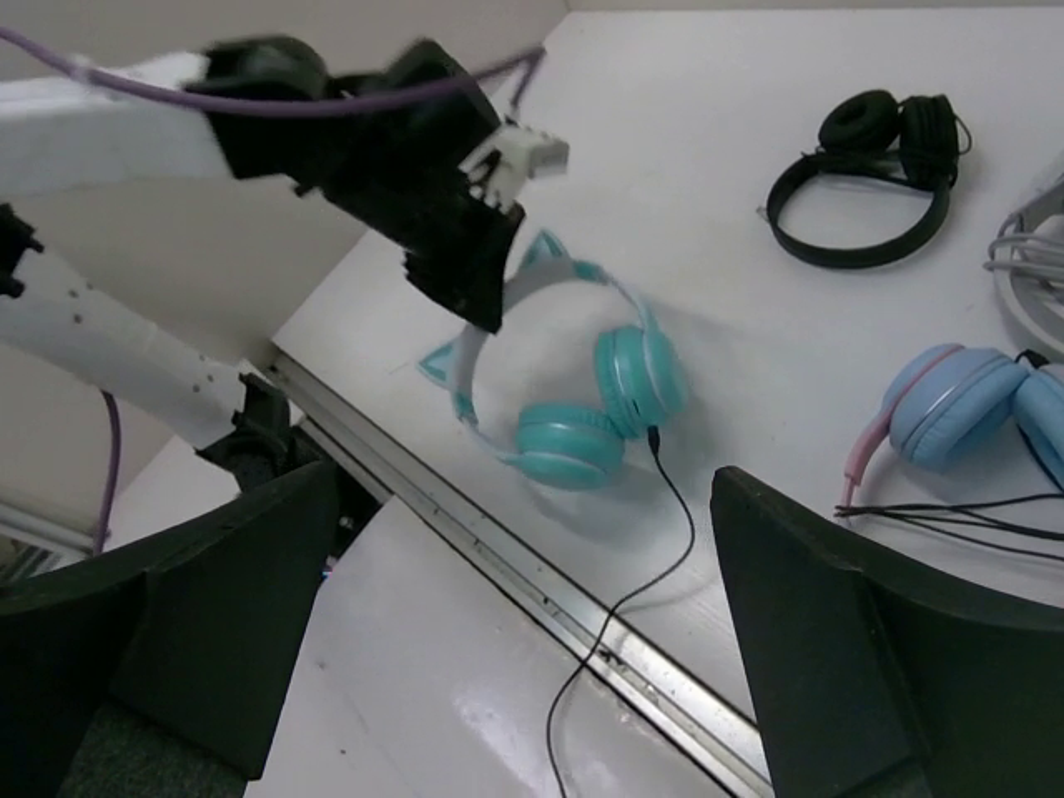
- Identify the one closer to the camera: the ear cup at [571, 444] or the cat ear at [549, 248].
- the ear cup
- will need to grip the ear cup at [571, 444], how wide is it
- 80 millimeters
